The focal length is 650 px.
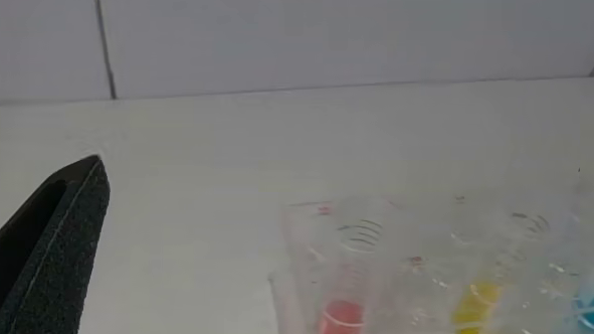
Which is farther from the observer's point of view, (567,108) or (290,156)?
(567,108)

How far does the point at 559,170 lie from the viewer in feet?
1.567

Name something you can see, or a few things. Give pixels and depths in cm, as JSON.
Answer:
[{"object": "yellow tube", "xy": [478, 315], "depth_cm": 37.5}]

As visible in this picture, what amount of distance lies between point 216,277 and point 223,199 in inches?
2.41

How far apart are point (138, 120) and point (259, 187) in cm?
10.8

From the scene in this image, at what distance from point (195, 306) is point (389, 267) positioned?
118mm

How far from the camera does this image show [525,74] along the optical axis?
1.782 feet

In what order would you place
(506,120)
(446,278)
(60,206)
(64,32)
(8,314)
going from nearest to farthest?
(8,314) → (60,206) → (446,278) → (64,32) → (506,120)

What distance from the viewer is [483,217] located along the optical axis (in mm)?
439

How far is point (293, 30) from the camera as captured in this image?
471 millimetres

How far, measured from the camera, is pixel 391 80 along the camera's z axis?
0.523 meters

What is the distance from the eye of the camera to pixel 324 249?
391mm

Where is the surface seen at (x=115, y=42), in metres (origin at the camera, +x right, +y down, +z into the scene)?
(-0.125, -0.085, 0.454)

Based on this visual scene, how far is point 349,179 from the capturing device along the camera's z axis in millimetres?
456

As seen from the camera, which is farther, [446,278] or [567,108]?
[567,108]

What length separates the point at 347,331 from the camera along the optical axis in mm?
328

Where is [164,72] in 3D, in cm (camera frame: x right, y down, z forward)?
(-9.6, -6.8, 48.0)

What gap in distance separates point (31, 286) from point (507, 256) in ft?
1.218
